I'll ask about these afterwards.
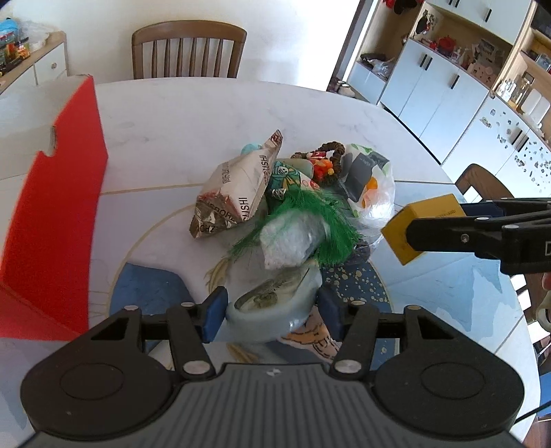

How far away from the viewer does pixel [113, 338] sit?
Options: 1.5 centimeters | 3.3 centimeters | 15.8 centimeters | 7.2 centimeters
7.2 centimeters
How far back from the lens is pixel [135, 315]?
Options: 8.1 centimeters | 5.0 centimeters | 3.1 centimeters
8.1 centimeters
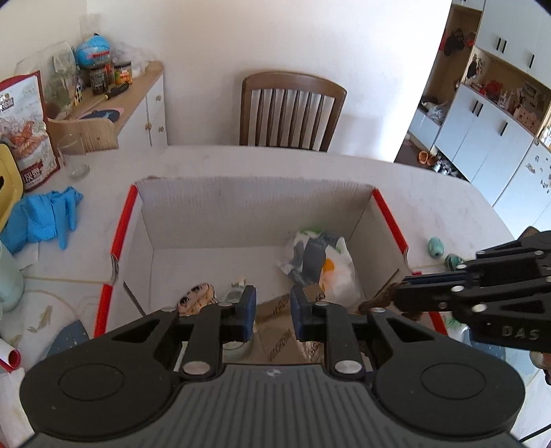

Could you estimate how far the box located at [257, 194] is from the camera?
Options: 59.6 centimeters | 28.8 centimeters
28.8 centimeters
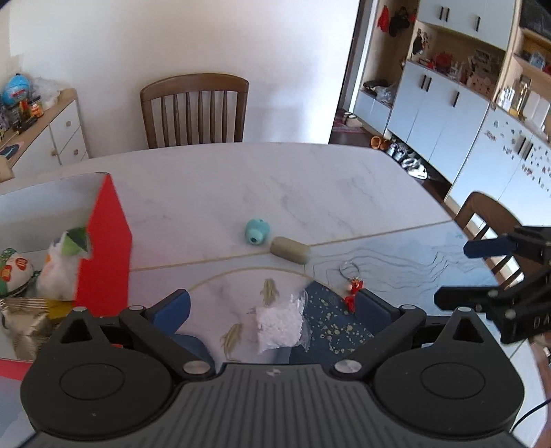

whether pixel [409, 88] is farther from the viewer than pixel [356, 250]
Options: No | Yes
Yes
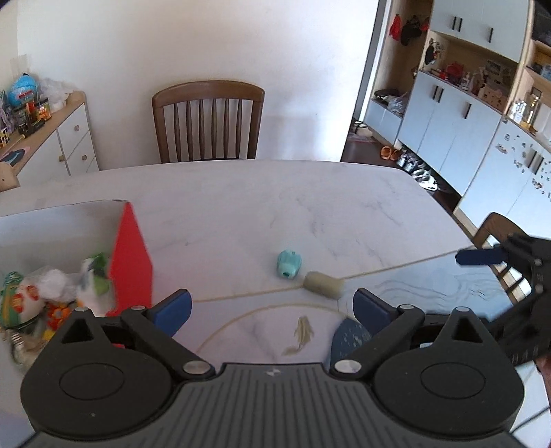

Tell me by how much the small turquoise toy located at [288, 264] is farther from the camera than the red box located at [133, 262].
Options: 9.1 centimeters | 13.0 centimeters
9.1 centimeters
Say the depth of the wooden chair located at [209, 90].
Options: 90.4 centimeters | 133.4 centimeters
90.4 centimeters
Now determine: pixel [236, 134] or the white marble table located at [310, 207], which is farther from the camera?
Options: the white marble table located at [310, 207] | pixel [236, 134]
pixel [236, 134]
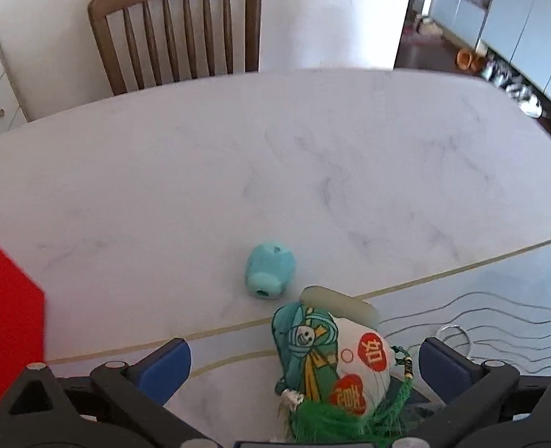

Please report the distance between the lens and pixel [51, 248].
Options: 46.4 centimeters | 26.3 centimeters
26.3 centimeters
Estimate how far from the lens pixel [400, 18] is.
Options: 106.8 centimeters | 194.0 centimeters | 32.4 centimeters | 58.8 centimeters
106.8 centimeters
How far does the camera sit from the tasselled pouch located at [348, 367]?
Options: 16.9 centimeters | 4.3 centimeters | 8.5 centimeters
16.9 centimeters
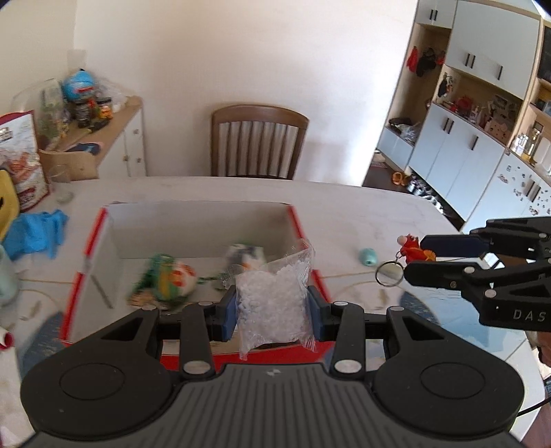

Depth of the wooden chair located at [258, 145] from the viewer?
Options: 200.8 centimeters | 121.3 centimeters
121.3 centimeters
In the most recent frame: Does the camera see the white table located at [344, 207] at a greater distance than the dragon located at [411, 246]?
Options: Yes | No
Yes
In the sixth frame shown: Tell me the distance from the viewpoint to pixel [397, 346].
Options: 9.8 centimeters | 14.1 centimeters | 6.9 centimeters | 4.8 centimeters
6.9 centimeters
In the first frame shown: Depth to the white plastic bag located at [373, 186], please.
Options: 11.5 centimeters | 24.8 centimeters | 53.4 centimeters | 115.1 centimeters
24.8 centimeters
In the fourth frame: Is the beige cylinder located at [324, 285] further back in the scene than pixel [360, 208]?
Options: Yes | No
No
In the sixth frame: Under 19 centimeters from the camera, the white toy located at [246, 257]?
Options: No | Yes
No
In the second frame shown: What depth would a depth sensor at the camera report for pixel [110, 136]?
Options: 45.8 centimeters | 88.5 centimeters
45.8 centimeters
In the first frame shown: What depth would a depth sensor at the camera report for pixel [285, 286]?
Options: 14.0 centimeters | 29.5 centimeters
14.0 centimeters
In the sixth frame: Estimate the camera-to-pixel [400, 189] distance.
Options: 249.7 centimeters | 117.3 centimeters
249.7 centimeters
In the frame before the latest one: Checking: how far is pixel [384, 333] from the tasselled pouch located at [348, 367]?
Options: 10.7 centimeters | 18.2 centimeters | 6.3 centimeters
6.3 centimeters
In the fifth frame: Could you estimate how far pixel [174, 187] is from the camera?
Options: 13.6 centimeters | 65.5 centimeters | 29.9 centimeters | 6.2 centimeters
29.9 centimeters
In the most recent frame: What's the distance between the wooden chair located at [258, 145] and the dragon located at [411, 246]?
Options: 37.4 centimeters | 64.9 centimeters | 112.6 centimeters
112.6 centimeters
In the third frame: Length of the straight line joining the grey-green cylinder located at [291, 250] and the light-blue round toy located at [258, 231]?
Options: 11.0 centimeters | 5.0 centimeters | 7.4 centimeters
5.0 centimeters
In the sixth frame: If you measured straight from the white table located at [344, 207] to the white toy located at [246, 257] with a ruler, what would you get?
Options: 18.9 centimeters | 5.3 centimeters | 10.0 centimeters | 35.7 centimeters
35.7 centimeters
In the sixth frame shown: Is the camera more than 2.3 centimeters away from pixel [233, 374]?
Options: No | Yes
Yes
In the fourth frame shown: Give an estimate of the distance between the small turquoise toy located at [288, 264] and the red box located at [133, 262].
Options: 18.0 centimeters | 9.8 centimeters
18.0 centimeters
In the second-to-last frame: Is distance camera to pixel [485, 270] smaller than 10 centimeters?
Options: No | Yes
No
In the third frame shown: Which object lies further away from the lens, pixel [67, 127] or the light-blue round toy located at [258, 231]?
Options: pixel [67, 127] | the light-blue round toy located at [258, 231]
pixel [67, 127]
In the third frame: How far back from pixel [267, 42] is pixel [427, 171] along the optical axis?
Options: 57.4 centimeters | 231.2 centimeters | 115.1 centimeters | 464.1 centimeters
115.1 centimeters
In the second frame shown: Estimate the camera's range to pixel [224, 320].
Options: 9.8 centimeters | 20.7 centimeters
9.8 centimeters
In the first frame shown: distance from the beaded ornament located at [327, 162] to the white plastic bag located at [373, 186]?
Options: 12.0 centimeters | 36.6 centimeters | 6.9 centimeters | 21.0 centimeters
6.9 centimeters
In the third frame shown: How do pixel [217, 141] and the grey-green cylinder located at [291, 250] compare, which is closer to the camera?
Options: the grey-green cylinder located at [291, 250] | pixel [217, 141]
the grey-green cylinder located at [291, 250]
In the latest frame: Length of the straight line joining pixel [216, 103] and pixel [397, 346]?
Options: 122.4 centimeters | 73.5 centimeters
122.4 centimeters
